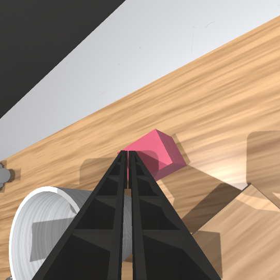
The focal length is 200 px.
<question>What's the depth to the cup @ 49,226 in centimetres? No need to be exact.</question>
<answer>I'd say 16cm.</answer>
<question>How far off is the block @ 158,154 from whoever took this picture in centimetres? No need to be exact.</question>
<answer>Close to 15cm.</answer>
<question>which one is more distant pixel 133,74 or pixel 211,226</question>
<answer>Pixel 133,74 sits farther back.</answer>
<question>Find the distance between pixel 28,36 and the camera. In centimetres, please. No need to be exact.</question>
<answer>It's 42cm away.</answer>
